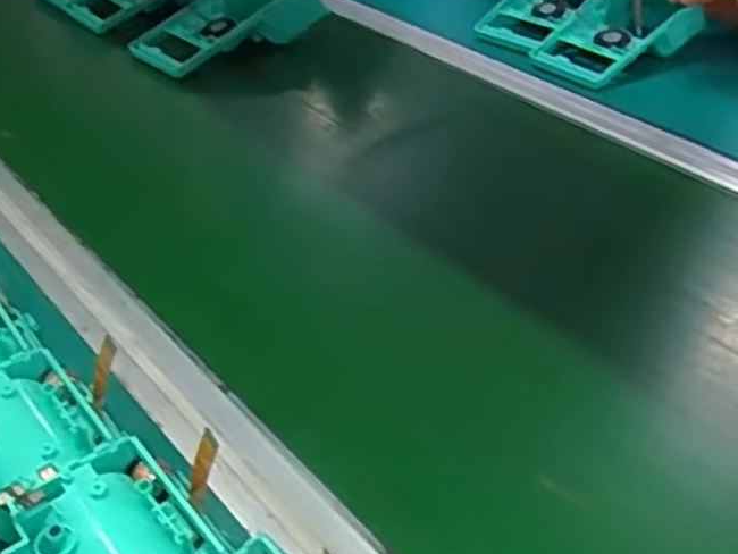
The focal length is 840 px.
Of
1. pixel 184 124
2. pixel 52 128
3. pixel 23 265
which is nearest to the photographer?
pixel 23 265

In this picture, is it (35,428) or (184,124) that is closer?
(35,428)

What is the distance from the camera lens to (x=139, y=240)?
130.2cm

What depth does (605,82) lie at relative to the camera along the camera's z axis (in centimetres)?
75.3

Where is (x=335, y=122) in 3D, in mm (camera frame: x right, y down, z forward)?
(-48, -223, 1197)

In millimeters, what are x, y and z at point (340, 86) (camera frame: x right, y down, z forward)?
(-41, -266, 1162)

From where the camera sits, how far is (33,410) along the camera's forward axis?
36.2 centimetres

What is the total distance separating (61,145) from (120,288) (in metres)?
0.731

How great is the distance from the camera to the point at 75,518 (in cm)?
32.5

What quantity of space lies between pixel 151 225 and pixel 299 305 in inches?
10.44

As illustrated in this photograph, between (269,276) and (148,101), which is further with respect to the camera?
(269,276)

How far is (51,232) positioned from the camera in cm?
52.7

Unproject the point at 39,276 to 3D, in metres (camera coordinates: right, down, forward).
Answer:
(-0.193, 0.000, 0.488)

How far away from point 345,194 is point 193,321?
13.20 inches

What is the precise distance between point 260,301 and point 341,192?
0.256 metres

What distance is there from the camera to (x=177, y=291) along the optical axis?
4.416ft

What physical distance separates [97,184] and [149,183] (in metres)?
0.082

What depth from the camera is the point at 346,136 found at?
121.2 centimetres

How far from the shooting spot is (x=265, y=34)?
0.790m

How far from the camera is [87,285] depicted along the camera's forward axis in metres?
0.490

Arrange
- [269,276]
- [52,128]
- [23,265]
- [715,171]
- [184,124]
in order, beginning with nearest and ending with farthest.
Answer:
[23,265], [715,171], [52,128], [184,124], [269,276]

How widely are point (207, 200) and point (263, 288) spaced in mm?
177

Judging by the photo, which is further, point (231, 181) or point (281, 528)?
point (231, 181)
